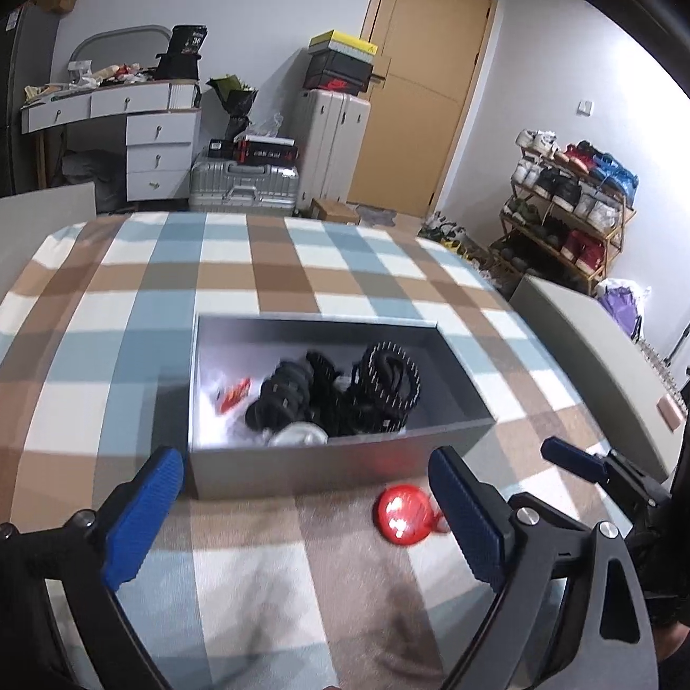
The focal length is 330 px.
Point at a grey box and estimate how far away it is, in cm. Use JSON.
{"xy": [232, 346], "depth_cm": 22.2}
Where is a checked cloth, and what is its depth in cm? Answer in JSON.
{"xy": [282, 593], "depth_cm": 14.6}
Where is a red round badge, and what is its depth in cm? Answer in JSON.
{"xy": [406, 518], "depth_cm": 18.4}
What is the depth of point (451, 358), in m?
0.229
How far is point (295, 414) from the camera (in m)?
0.193
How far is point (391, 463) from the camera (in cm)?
18.0
